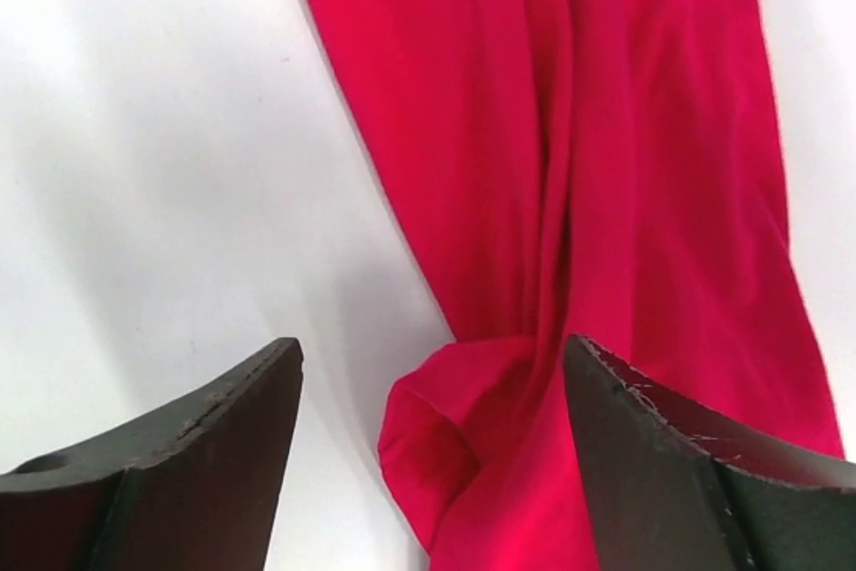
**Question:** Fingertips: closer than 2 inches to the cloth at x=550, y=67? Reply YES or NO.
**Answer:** NO

